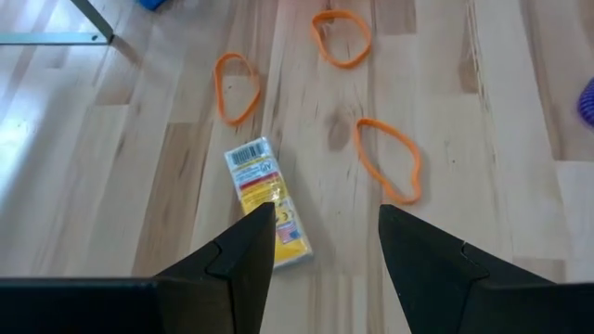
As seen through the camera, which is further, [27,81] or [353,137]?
[27,81]

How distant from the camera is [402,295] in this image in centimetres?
8.8

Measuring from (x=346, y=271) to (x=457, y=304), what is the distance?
151 millimetres

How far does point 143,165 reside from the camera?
25.8cm

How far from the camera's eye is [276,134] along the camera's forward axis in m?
0.251

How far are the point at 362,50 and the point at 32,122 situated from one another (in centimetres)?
32.4

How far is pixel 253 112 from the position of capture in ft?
0.859

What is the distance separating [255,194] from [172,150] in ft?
0.308

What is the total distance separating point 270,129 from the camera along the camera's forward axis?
254mm

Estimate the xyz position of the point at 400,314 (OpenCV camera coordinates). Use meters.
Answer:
(0.066, 0.094, 0.194)

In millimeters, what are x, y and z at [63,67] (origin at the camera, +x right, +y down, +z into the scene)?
(-247, -108, 312)

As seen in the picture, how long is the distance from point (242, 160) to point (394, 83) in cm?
14.2

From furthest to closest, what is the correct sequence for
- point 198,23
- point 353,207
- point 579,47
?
point 198,23 → point 579,47 → point 353,207

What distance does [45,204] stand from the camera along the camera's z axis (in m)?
0.257

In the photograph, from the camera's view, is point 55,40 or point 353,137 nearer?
point 353,137

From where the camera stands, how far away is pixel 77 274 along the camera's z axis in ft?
0.762

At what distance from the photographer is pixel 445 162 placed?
0.224 metres

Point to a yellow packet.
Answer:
[267, 196]
